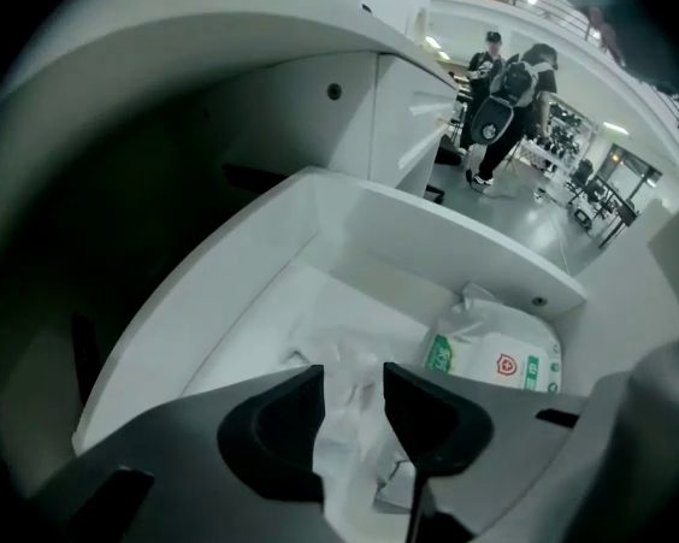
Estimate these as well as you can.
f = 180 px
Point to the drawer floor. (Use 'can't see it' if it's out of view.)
258,338

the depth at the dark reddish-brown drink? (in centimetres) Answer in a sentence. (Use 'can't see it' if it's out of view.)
can't see it

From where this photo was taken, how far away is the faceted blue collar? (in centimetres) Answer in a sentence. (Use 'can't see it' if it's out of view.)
can't see it

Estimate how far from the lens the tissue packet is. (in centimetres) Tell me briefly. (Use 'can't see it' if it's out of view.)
Looks like 9.3 cm.

